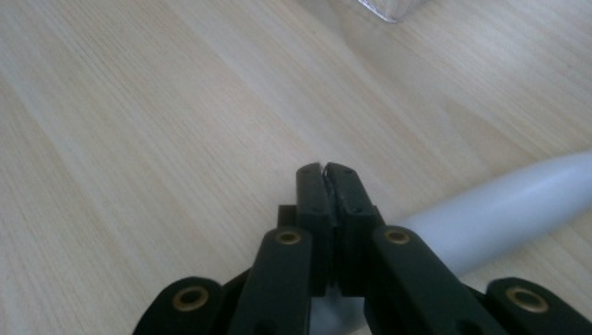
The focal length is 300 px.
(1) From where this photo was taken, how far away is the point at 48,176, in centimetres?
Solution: 12.2 cm
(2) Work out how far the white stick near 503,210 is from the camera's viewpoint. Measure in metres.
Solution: 0.093 m
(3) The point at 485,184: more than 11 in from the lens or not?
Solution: nope
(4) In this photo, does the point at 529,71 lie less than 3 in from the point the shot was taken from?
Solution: nope
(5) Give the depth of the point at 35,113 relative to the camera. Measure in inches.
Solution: 5.2 in
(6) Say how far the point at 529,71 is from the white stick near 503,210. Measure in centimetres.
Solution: 9.9 cm
